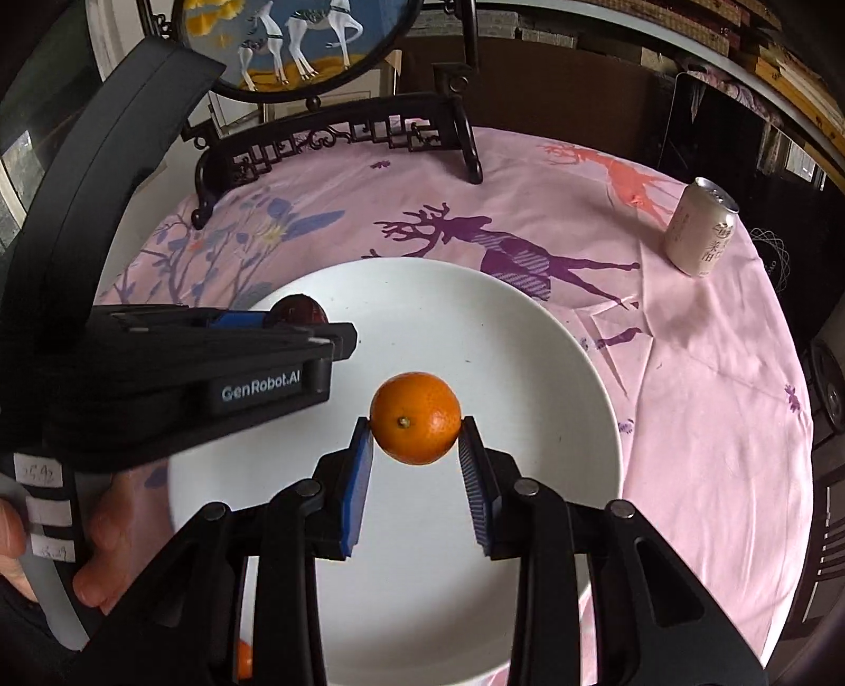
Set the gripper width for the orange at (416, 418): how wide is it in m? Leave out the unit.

0.031

